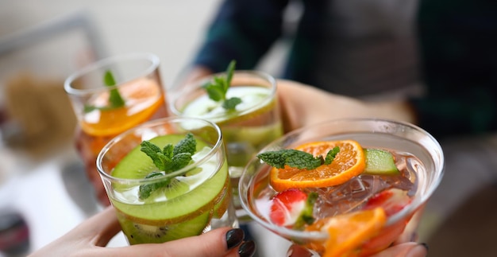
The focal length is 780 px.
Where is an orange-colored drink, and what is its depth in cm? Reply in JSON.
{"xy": [113, 103], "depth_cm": 57.7}
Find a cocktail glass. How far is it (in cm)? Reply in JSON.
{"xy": [238, 121], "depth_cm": 52.4}
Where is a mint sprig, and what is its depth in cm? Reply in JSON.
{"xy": [297, 158], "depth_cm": 44.1}
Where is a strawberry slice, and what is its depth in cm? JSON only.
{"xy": [389, 200], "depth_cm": 41.6}
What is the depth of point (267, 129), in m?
0.541
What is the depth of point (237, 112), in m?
0.523
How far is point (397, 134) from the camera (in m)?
0.473
